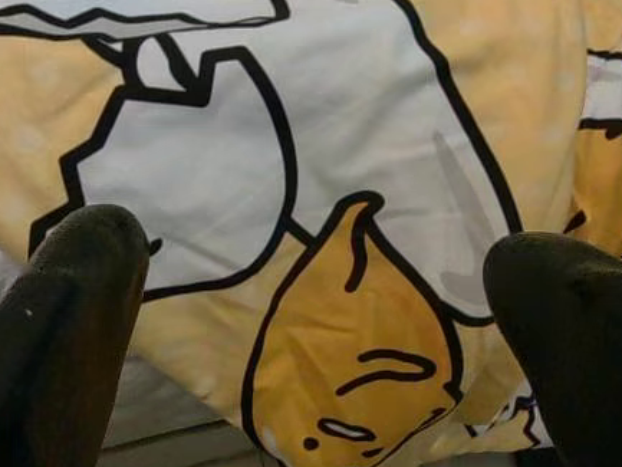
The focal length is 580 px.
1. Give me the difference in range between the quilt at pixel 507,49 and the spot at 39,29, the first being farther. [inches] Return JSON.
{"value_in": 1.8}
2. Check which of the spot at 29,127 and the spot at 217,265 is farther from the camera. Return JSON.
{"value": "spot at 217,265"}
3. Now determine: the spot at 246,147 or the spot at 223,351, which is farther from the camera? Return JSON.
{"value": "spot at 223,351"}
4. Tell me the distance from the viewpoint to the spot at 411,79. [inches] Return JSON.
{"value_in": 10.0}
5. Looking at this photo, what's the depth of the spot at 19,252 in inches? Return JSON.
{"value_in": 8.7}
